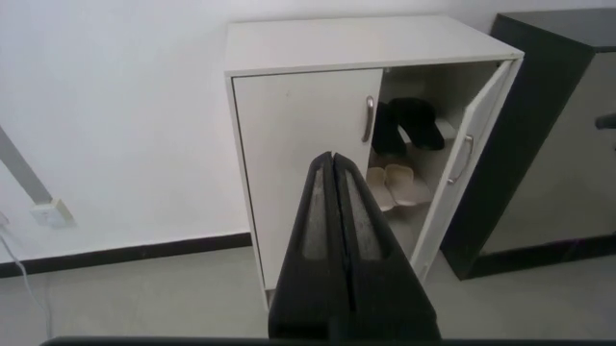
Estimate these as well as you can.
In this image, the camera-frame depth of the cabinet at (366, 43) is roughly 62.6 cm.
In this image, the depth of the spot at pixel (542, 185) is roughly 89.0 cm.
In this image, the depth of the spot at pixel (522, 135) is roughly 82.7 cm.
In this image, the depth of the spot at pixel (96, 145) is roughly 86.1 cm.
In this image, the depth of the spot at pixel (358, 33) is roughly 68.2 cm.
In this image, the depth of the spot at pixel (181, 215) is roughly 108.5 cm.
